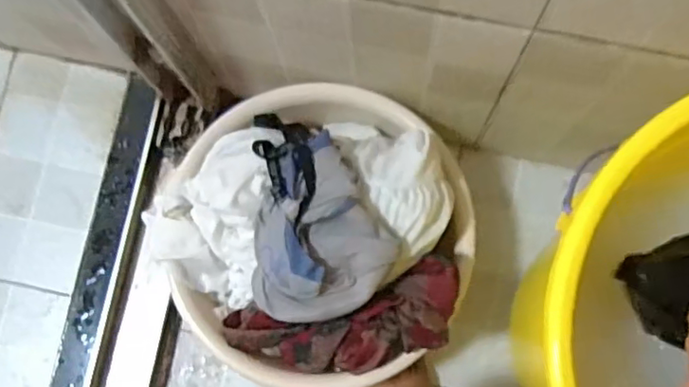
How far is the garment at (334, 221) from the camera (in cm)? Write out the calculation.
Opposite edges: (322, 127), (322, 322)
Physical span ≈ 18.0 cm
Span in pixels = 322 - 127 = 195 px
Focal length ≈ 600 px
Distance = focal length * physical span / span in pixels = 600 * 18.0 / 195 = 55.4 cm
